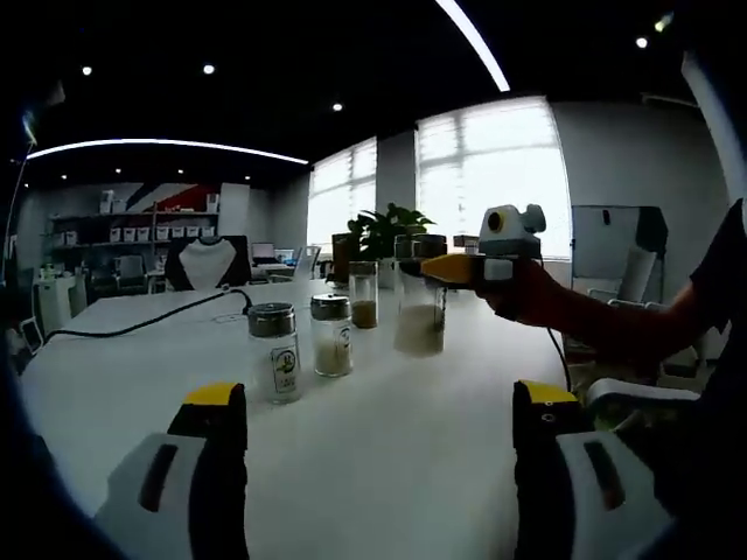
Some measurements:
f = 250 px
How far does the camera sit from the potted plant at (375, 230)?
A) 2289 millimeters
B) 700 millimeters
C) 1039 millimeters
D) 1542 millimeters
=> C
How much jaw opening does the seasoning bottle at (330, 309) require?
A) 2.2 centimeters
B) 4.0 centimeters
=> B
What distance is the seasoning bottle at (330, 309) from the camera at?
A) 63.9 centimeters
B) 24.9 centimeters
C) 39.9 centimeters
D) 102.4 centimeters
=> B
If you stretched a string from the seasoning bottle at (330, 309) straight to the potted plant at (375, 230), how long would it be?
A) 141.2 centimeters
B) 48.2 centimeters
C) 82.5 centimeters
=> C
